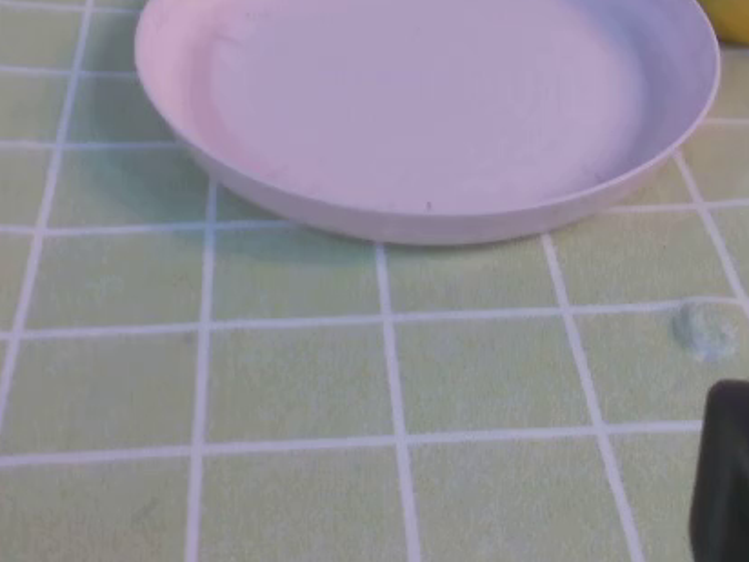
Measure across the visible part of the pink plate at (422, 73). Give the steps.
Actual size ≈ 19.0 cm
Edges: (137, 72), (719, 72)
Size in the image = 719 − 137 = 582 px
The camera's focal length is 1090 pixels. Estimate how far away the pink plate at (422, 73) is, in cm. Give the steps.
Depth = focal length × actual size / size in the image = 1090 × 19.0 / 582 = 35.6 cm
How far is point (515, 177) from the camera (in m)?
0.348
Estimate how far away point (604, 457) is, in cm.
27.1
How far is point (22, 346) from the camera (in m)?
0.297
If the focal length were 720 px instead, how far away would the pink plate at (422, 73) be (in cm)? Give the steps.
Depth = focal length × actual size / size in the image = 720 × 19.0 / 582 = 23.5 cm
